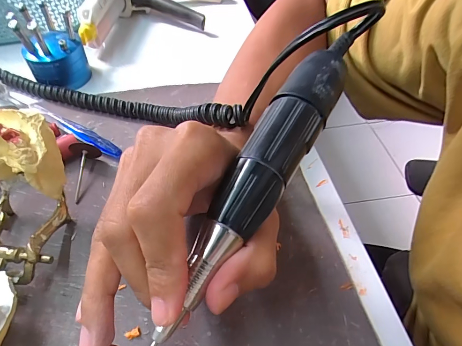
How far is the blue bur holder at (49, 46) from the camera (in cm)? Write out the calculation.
Endpoints: (42, 2), (73, 89)
Physical span ≈ 9.2 cm
Apparent span = √((73 − 42)² + (89 − 2)²) = 92 px
Focal length ≈ 320 px
Depth = focal length × physical span ÷ apparent span = 320 × 9.2 ÷ 92 = 32.0 cm
